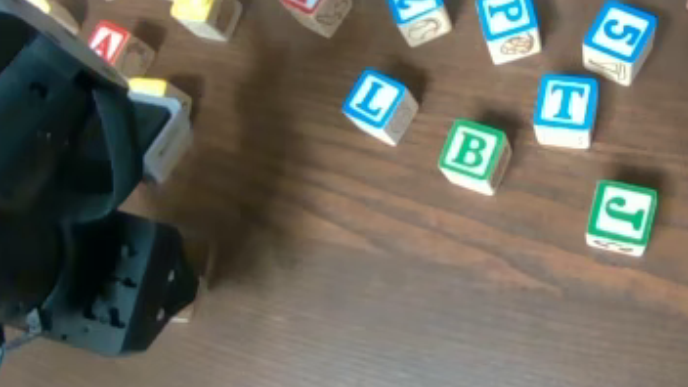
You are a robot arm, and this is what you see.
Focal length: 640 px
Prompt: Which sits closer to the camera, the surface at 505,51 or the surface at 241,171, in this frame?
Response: the surface at 505,51

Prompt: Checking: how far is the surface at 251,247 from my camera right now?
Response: 0.412 m

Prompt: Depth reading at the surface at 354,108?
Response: 0.374 m

